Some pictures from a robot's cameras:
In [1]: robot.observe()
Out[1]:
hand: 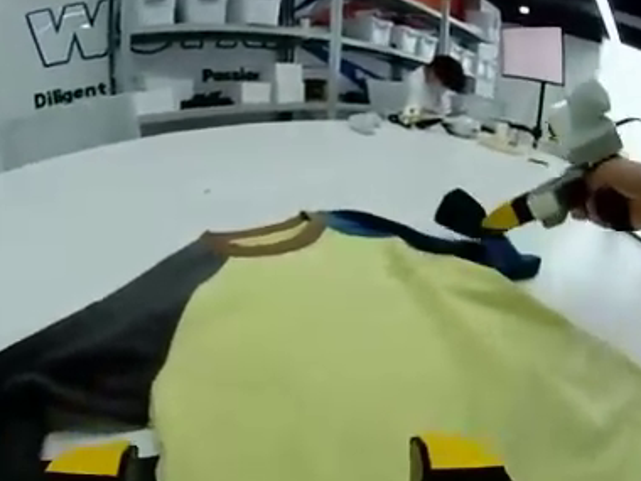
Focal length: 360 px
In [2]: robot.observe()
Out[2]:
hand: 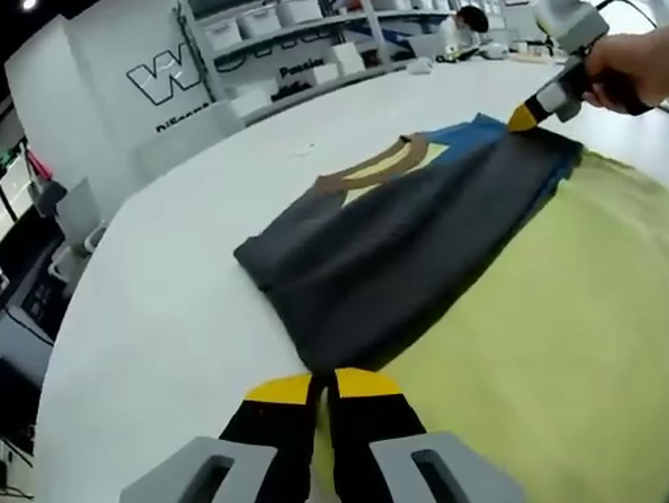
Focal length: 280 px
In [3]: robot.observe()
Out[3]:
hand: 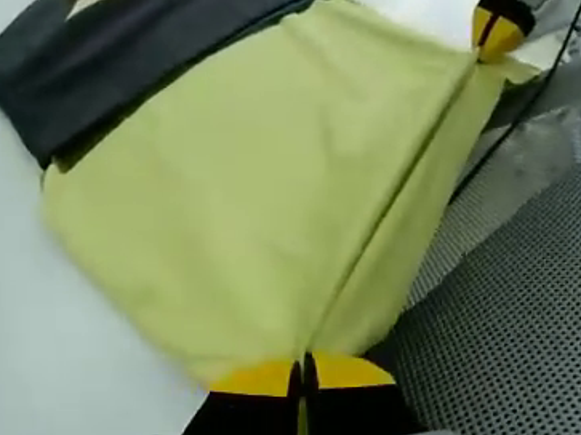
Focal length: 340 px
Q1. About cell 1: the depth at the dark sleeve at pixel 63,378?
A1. 15.9 centimetres

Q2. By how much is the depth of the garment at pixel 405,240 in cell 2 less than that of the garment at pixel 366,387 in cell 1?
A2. 3.2 centimetres

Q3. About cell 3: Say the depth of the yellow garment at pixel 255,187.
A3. 17.3 centimetres

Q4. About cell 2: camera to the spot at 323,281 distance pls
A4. 15.9 centimetres

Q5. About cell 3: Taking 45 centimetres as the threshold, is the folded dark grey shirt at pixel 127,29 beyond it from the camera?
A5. No

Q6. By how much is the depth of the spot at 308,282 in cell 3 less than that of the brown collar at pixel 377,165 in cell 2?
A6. 13.8 centimetres

